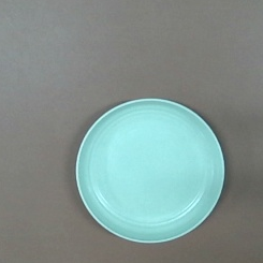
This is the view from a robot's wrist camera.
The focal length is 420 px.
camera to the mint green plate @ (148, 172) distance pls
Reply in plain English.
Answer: Estimated at 0.59 metres.
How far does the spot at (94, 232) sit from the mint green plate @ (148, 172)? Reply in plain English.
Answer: I'd say 0.12 metres.
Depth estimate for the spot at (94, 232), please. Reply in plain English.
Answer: Estimated at 0.60 metres.
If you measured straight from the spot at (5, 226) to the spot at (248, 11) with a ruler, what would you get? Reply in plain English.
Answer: About 0.45 metres apart.
